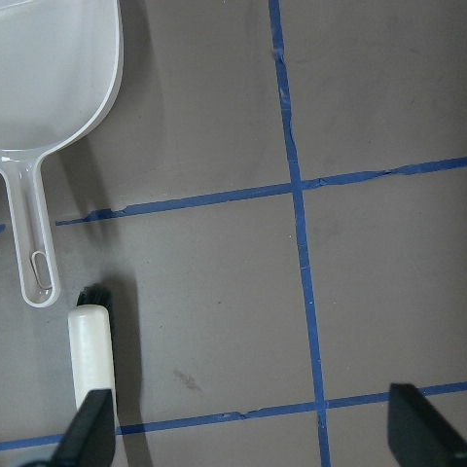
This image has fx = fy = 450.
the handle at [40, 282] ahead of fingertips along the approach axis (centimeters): 23.4
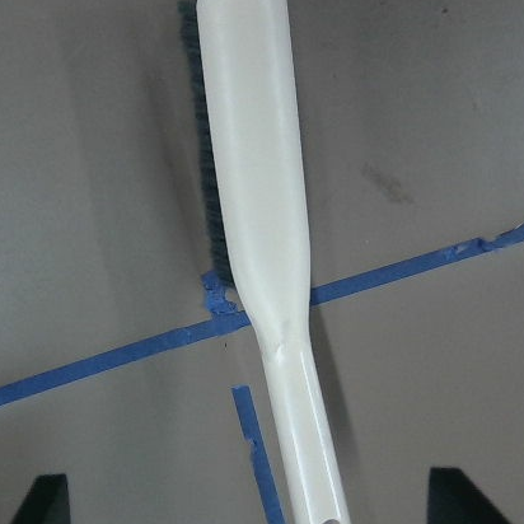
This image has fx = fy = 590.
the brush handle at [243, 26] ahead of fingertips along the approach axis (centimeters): 9.0
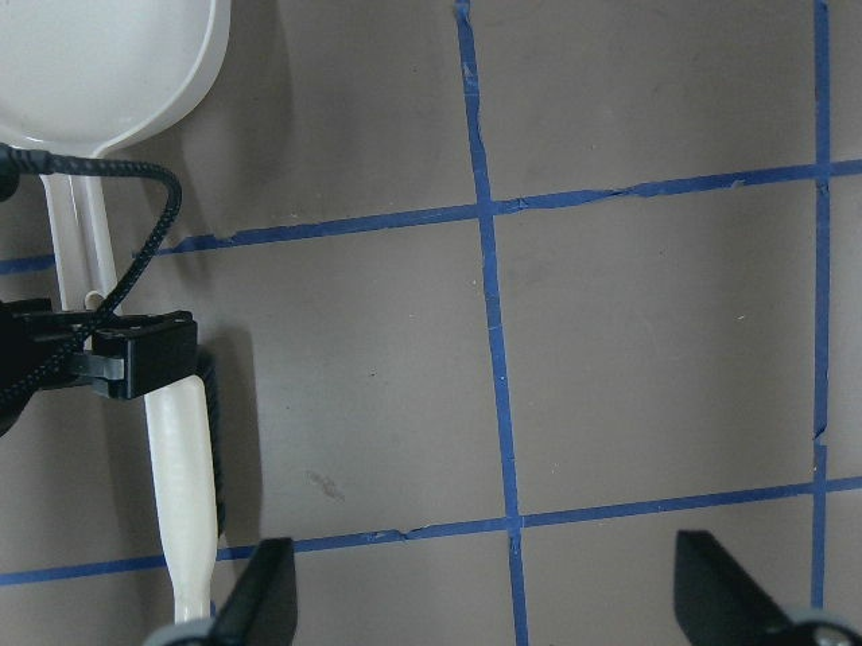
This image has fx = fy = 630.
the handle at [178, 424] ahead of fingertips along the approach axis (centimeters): 24.1
